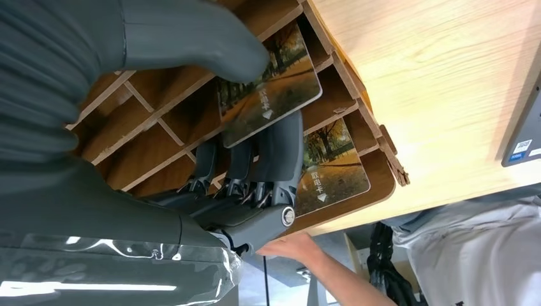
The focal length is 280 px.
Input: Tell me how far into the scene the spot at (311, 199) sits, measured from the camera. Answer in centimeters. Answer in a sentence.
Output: The spot at (311, 199) sits 13.9 cm from the camera.
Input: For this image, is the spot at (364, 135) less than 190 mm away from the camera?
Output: Yes.
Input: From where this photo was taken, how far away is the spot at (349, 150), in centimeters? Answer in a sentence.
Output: The spot at (349, 150) sits 13.5 cm from the camera.
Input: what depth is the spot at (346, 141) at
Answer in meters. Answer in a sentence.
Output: In this image, the depth of the spot at (346, 141) is roughly 0.136 m.
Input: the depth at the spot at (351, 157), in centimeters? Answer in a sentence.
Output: The depth of the spot at (351, 157) is 13.3 cm.
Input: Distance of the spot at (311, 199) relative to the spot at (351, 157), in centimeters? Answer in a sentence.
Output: distance from the spot at (351, 157) to the spot at (311, 199) is roughly 2.9 cm
